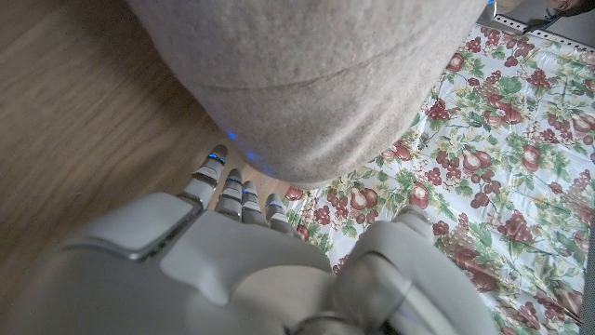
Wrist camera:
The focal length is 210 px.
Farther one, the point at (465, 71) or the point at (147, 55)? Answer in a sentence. It would be the point at (465, 71).
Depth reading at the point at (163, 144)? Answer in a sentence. That's 17.2 cm.
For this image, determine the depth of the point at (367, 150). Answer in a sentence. The camera is 15.5 cm from the point at (367, 150).
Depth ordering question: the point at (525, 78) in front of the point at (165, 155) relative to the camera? no
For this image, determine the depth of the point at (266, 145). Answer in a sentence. It's about 13.1 cm away.
